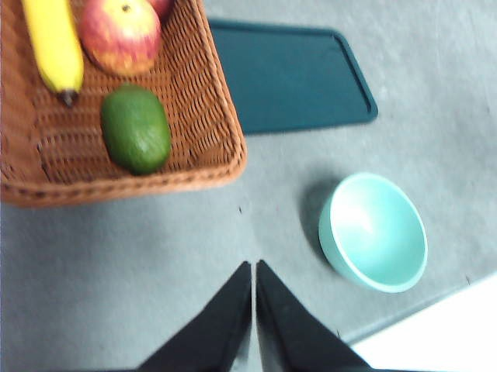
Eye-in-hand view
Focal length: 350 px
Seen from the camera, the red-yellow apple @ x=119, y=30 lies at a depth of 0.301 m.
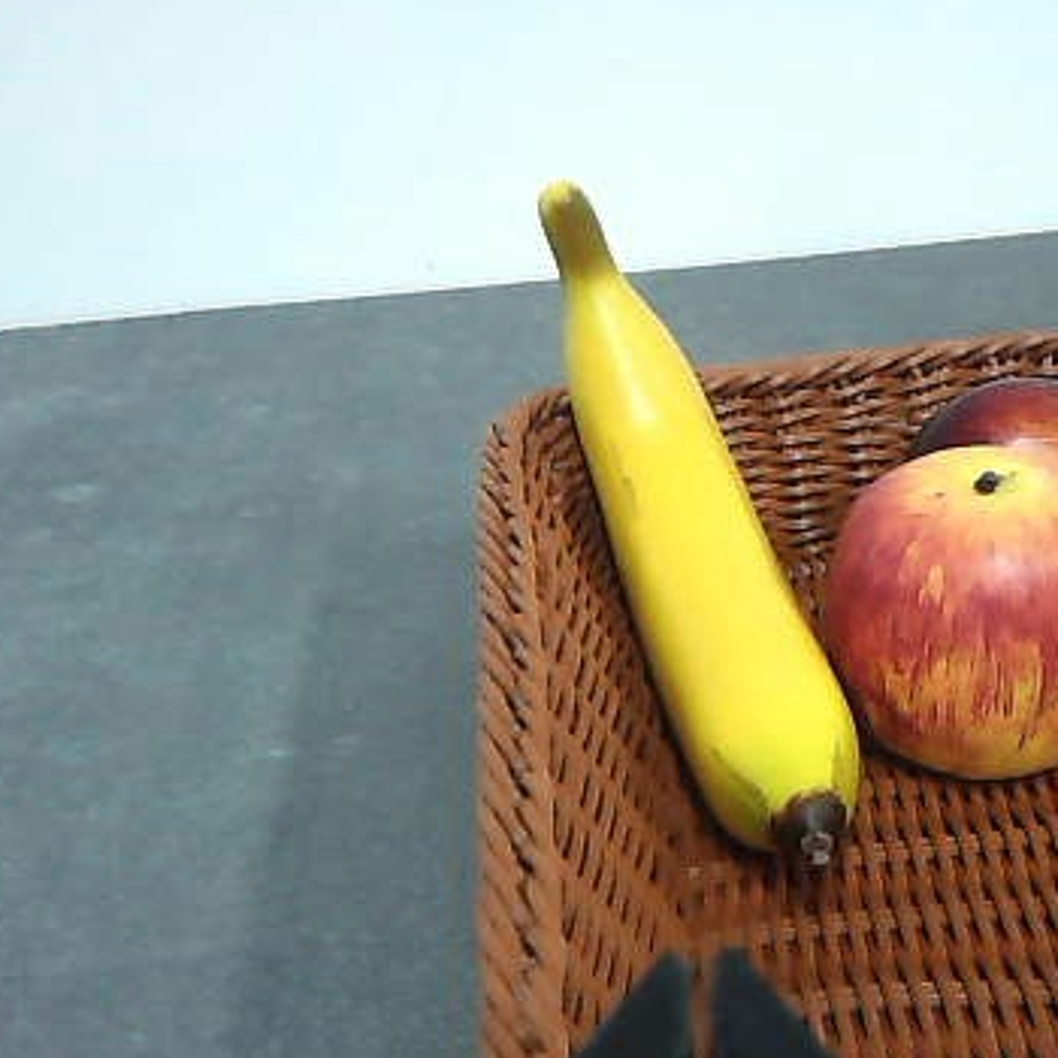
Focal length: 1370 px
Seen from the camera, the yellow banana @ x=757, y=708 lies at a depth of 0.281 m.
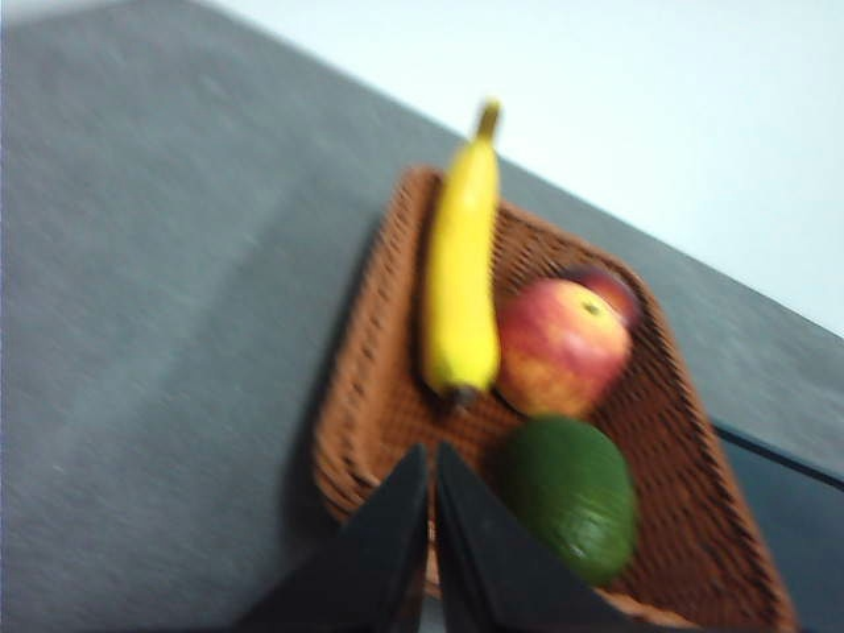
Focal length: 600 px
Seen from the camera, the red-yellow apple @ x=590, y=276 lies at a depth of 0.364 m.
